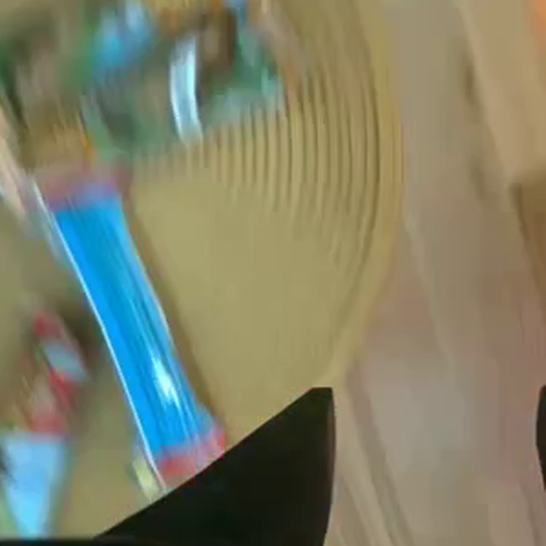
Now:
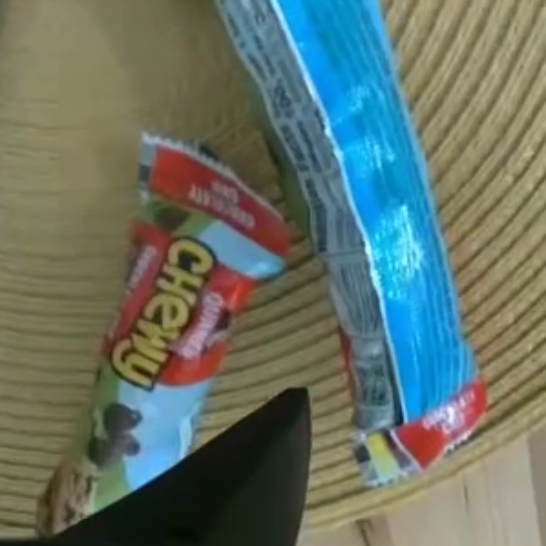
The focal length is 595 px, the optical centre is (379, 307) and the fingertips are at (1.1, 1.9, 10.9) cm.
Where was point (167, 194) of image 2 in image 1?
[38, 337]
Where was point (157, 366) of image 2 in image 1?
[27, 420]
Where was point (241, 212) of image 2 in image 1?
[71, 348]
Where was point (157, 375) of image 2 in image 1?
[28, 430]
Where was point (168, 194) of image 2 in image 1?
[38, 337]
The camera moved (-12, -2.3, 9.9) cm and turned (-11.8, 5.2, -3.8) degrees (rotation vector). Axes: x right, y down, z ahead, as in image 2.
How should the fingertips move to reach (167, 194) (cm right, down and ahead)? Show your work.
Same point in image 1: (38, 337)
Lens distortion: small
Corrected for the turn = (38, 337) rotated by (11.8, -5.2, 3.8) degrees = (-41, 185)
Disparity in x = -41 - 167 = -208 px
Pixels from centre = -41 - 379 = -420 px
Depth = (focal length × move right - pixels from centre × move ahead) / disparity = (595 × (-12) - (-420) × 9.9) / (-208) = (-7140 - (-4158)) / (-208) = -2982 / (-208) = 14.3 cm
Right of the camera = (x - centre x) × depth / focal length = (167 - 379) × 14.3 / 595 = -5.1 cm
Down from the camera = (y - centre y) × depth / focal length = (194 - 307) × 14.3 / 595 = -2.7 cm
From the fingertips = (right, down, depth) - fingertips = (-5.1, -2.7, 14.3) - (1.1, 1.9, 10.9) = (-6.2, -4.6, 3.4) cm
Is that point where the fingertips would close? no
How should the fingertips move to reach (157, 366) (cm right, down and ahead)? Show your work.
Same point in image 1: (27, 420)
Lens distortion: small
Corrected for the turn = (27, 420) rotated by (11.8, -5.2, 3.8) degrees = (-48, 273)
Disparity in x = -48 - 157 = -205 px
Pixels from centre = -48 - 379 = -427 px
Depth = (focal length × move right - pixels from centre × move ahead) / disparity = (595 × (-12) - (-427) × 9.9) / (-205) = (-7140 - (-4227.3)) / (-205) = -2912.7 / (-205) = 14.2 cm
Right of the camera = (x - centre x) × depth / focal length = (157 - 379) × 14.2 / 595 = -5.3 cm
Down from the camera = (y - centre y) × depth / focal length = (366 - 307) × 14.2 / 595 = 1.4 cm
From the fingertips = (right, down, depth) - fingertips = (-5.3, 1.4, 14.2) - (1.1, 1.9, 10.9) = (-6.4, -0.5, 3.3) cm
Is that point where the fingertips would close? no
